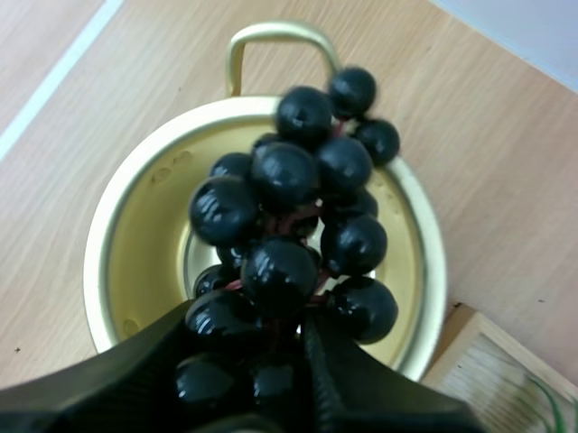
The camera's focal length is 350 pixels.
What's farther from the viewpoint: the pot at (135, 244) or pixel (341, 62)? Pixel (341, 62), I'd say.
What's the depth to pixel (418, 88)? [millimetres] Looks like 226mm.
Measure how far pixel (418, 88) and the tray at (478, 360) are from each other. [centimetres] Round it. roughly 17cm
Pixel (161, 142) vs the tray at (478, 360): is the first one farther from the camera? No
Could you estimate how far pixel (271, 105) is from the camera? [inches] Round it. Approximately 6in.
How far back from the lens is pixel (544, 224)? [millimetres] Somewhere near 211mm.
